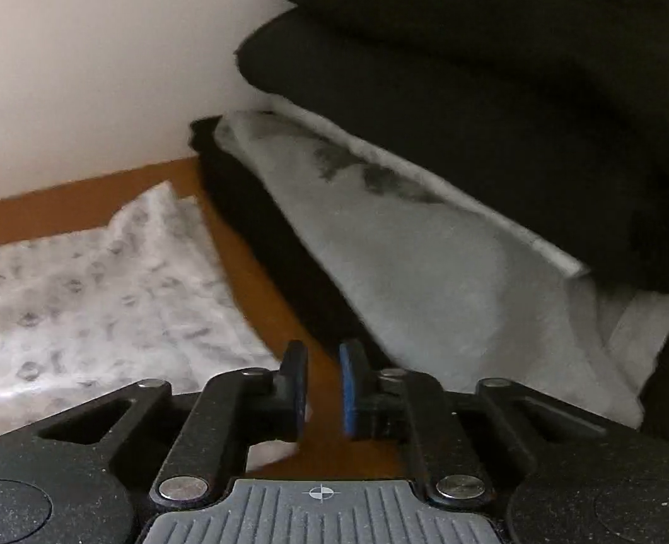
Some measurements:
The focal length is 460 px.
Prompt: Please compute the straight-line distance between the point at (598, 185) and the point at (123, 84). Answer in millimetres. Just the number.
Response: 319

Prompt: Please compute the straight-line distance between the point at (531, 473) and the point at (478, 21). Answer in millimetres. Just the number.
Response: 184

Prompt: Please compute the straight-line distance between the point at (342, 165) and the point at (462, 175). Answer in millimetres. Just the number.
Response: 94

Prompt: Of the point at (342, 165) and the point at (478, 21), which lies nearer to the camera?
Response: point at (478, 21)

Prompt: Of the two, the point at (531, 473) and the point at (462, 175), which is closest to the camera?
Response: point at (531, 473)

Prompt: So which is further, the point at (598, 185) or the point at (123, 84)?
Response: point at (123, 84)

Prompt: I want to know how far the point at (161, 188) is from the camera. Answer in millimetres. Just the number.
Response: 287

